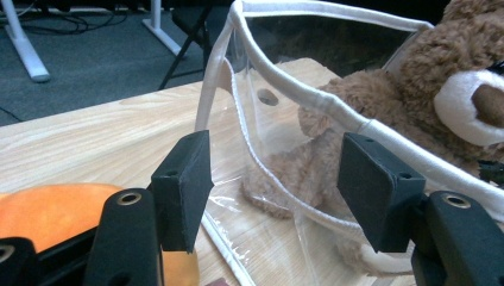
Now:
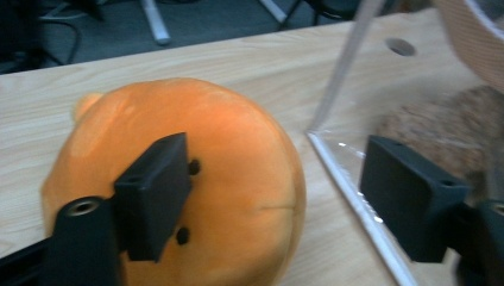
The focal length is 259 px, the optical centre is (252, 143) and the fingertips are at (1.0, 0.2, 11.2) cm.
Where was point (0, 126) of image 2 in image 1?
out of view
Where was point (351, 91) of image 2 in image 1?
[224, 145]
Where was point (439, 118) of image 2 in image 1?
[284, 170]
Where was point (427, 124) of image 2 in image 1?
[276, 176]
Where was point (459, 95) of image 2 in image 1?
[297, 148]
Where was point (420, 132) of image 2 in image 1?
[272, 183]
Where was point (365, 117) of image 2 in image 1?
[237, 168]
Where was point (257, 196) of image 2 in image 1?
out of view
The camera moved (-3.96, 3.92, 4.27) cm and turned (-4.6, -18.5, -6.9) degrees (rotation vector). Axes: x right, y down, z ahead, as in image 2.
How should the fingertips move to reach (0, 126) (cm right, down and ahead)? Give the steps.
Same point in image 1: out of view, so can't triangulate
Estimated depth: about 23.2 cm
Right of the camera = (x - centre x) * depth / focal length = (0 - 252) * 23.2 / 259 = -22.6 cm
Down from the camera = (y - centre y) * depth / focal length = (126 - 143) * 23.2 / 259 = -1.5 cm
Offset = (right, down, depth) - fingertips = (-22.6, -1.5, 23.2) - (1.0, 0.2, 11.2) = (-23.6, -1.7, 12.0) cm
If I closed now, would that point be between the fingertips? no
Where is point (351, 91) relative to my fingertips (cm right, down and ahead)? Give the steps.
Same point in image 1: (224, 145)
Lens distortion: small
With the camera's turn undone = (224, 145) rotated by (4.6, 18.5, 6.9) degrees = (310, 126)
Parallax in x = 310 - 351 = -41 px
Pixels from centre = 310 - 252 = 58 px
Depth = (focal length * move right - pixels from centre * move ahead) / parallax = (259 * (-3.96) - 58 * 4.27) / (-41) = (-1025.64 - 247.66) / (-41) = -1273.3 / (-41) = 31.1 cm
Right of the camera = (x - centre x) * depth / focal length = (351 - 252) * 31.1 / 259 = 11.9 cm
Down from the camera = (y - centre y) * depth / focal length = (91 - 143) * 31.1 / 259 = -6.2 cm
Offset = (right, down, depth) - fingertips = (11.9, -6.2, 31.1) - (1.0, 0.2, 11.2) = (10.9, -6.4, 19.9) cm
If I closed now, would that point be between the fingertips? no
